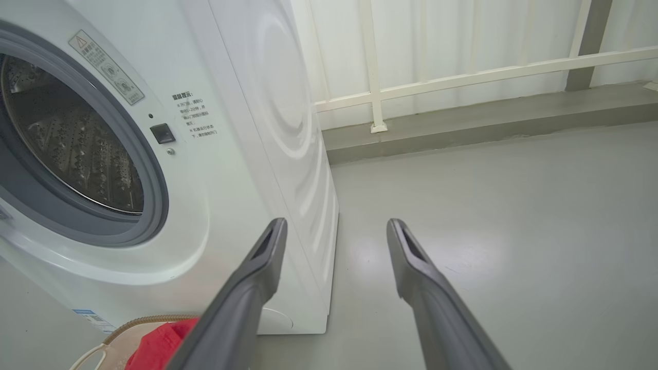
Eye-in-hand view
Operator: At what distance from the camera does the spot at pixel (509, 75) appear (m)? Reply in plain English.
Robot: The distance from the camera to the spot at pixel (509, 75) is 1.046 meters.
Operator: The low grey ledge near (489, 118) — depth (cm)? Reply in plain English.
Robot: The z-distance from the camera to the low grey ledge near (489, 118) is 108.2 centimeters.
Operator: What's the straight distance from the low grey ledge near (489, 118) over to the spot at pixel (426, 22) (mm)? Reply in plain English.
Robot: A string stretched from the low grey ledge near (489, 118) to the spot at pixel (426, 22) would measure 483 millimeters.
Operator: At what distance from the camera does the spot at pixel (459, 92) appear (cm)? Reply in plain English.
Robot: The estimated depth of the spot at pixel (459, 92) from the camera is 120.1 centimeters.
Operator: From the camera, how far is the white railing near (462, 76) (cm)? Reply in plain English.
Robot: The depth of the white railing near (462, 76) is 105.8 centimeters.
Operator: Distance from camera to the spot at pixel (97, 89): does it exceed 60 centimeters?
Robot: No.
